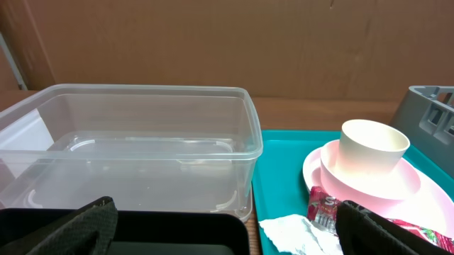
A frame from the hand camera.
For horizontal centring in the image, the pink bowl at 372,197 has to move to the left.
Which way the white napkin at 296,238 moves to reach the pink bowl at 372,197, left or right in the image: right.
Sliding the white napkin at 296,238 over to the pink bowl at 372,197 would move it in the image in this vertical direction: up.
